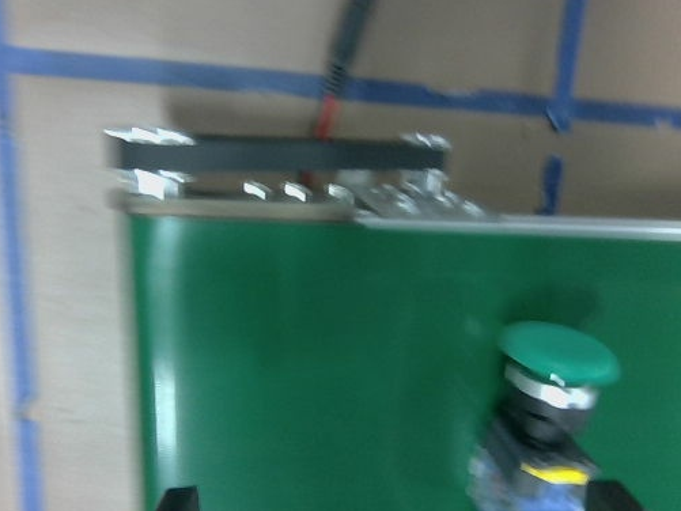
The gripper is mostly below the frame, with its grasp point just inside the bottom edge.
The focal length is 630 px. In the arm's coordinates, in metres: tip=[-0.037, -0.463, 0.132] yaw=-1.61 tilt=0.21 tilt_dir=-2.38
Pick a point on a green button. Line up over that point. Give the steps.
Green button: pixel (559, 354)
Spot straight below the gripper: (342, 377)
Error right in the picture ~ 0.078 m
Error up in the picture ~ 0.008 m
Picture right, in the arm's axes = (cos(yaw), sin(yaw)) = (cos(-1.61), sin(-1.61)) = (-0.039, -0.999)
Picture up, in the arm's axes = (-sin(yaw), cos(yaw)) = (0.999, -0.039)
Move = error right * picture right + error up * picture up = 0.078 * (-0.039, -0.999) + 0.008 * (0.999, -0.039) = (0.005, -0.078) m
Target = tip + move = (-0.037, -0.463) + (0.005, -0.078) = (-0.032, -0.541) m
Distance to move = sqrt(0.005**2 + (-0.078)**2) = 0.078 m
Lined up to begin with (within 0.02 m)? 0.078 >= 0.02, so no
